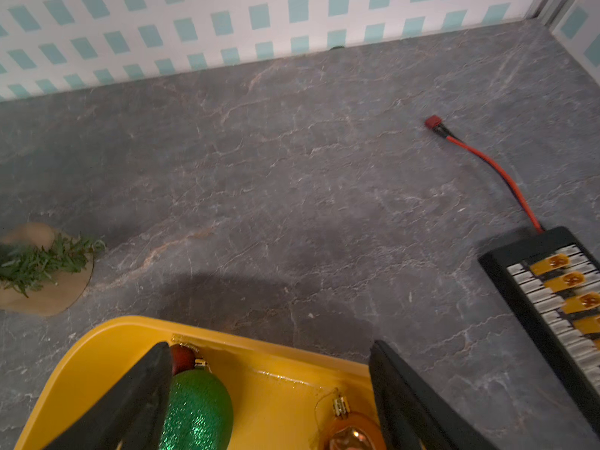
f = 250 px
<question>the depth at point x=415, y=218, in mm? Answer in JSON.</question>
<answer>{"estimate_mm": 263}</answer>
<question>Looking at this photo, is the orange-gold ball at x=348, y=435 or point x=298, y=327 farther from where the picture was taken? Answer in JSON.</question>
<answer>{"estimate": "point x=298, y=327"}</answer>
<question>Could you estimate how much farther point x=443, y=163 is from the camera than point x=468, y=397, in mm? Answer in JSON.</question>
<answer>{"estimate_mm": 90}</answer>
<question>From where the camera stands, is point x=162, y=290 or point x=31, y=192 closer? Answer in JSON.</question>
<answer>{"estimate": "point x=162, y=290"}</answer>
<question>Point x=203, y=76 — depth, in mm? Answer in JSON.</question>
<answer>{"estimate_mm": 388}</answer>
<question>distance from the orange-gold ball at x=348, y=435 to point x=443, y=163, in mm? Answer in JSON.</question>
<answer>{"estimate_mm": 256}</answer>
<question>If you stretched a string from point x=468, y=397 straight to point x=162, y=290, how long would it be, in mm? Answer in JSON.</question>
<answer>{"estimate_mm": 268}</answer>
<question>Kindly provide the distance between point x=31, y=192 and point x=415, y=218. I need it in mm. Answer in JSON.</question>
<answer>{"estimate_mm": 483}</answer>
